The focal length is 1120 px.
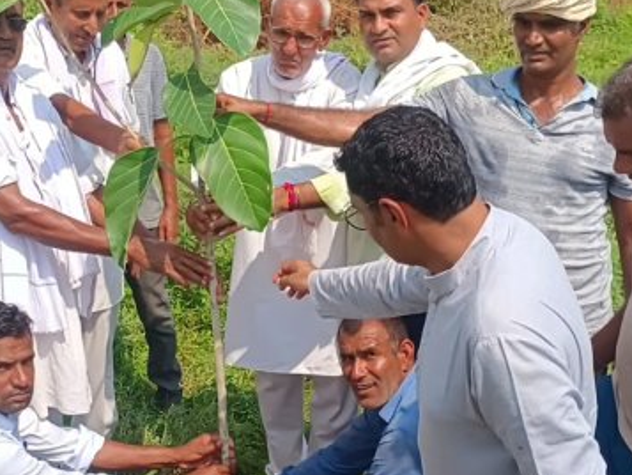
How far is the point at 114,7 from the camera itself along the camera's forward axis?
12.7ft

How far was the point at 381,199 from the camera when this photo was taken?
5.58 feet

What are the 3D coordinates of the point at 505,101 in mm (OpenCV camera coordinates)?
(483, -346, 2846)

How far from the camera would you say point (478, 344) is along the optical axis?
5.38 feet

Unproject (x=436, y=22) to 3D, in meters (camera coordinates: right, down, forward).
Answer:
(1.10, -1.97, 10.18)

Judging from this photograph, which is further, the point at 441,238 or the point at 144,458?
the point at 144,458

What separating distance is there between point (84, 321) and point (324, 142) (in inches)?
33.8

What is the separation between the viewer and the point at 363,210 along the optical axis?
5.74 ft

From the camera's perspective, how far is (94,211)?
10.1 feet

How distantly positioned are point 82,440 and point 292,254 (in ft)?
2.89

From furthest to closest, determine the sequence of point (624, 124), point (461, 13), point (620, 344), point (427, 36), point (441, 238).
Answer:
point (461, 13) > point (427, 36) > point (620, 344) > point (624, 124) > point (441, 238)

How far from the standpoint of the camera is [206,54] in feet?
29.8

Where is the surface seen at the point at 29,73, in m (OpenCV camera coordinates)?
(-0.78, -0.44, 3.00)

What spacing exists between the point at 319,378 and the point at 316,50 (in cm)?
99

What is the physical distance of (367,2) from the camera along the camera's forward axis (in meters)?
3.09

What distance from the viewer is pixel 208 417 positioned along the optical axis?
4085mm

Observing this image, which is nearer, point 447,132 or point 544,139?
point 447,132

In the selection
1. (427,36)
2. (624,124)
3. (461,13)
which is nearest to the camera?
(624,124)

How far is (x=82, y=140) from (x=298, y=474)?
1102mm

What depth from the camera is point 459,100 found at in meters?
2.91

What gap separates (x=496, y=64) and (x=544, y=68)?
20.0 feet

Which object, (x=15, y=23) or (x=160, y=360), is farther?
(x=160, y=360)

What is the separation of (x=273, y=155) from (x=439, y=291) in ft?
5.22
